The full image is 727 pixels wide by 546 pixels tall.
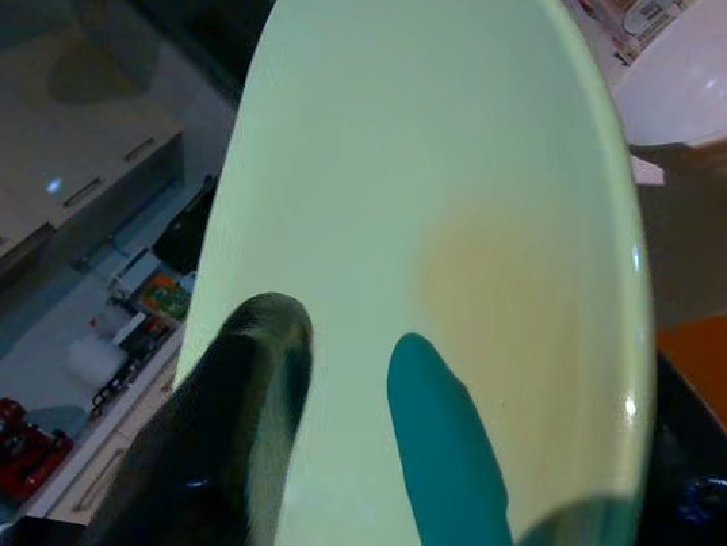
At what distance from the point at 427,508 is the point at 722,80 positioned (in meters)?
0.268

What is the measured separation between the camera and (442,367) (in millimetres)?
115

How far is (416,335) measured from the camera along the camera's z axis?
127 millimetres

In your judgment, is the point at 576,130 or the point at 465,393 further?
the point at 465,393

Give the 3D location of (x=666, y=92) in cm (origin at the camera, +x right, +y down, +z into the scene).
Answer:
(15.5, -9.2, 27.5)

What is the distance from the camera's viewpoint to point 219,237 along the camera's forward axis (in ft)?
0.822

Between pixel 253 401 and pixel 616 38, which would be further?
pixel 616 38

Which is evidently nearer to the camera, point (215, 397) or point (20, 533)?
point (215, 397)

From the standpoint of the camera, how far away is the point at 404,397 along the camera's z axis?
0.395 ft

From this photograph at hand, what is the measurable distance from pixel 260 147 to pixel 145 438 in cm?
17.9

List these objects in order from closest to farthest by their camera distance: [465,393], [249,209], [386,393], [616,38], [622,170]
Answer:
[622,170]
[465,393]
[386,393]
[249,209]
[616,38]

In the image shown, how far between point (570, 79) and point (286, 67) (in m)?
0.152

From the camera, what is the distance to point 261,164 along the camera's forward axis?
23.0 centimetres

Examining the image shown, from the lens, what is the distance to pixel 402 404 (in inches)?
4.73

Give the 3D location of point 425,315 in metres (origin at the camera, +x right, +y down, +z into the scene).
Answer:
(0.014, 0.010, 0.127)

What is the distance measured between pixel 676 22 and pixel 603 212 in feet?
0.939

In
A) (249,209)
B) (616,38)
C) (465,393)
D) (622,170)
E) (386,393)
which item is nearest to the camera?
(622,170)

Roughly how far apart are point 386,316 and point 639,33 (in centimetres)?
32.1

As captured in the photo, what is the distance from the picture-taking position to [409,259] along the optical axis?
0.446 ft

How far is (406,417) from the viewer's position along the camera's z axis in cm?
11.7

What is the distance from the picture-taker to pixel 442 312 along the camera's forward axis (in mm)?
121

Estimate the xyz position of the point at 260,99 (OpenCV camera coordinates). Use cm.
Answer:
(-4.2, -7.1, 22.1)
